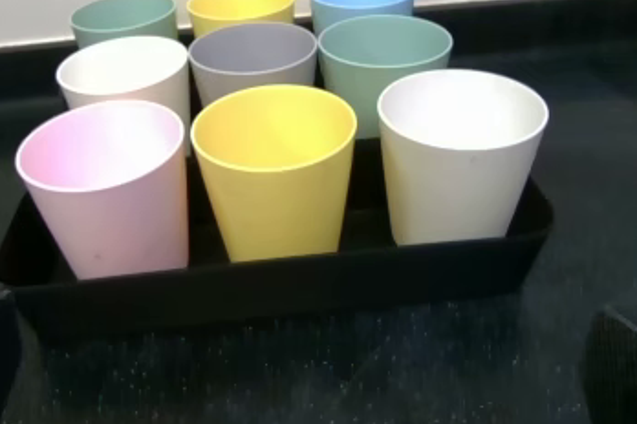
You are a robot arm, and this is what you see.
> What's the pink cup at (101, 156)'s width in centimeters? Number only.
6.4
> From where this photo was taken, how far away is the white cup at (462, 117) in centimeters? Number only.
29.8
> Distance of the yellow cup at (275, 130) from the lens in centimeters? Number only.
29.7
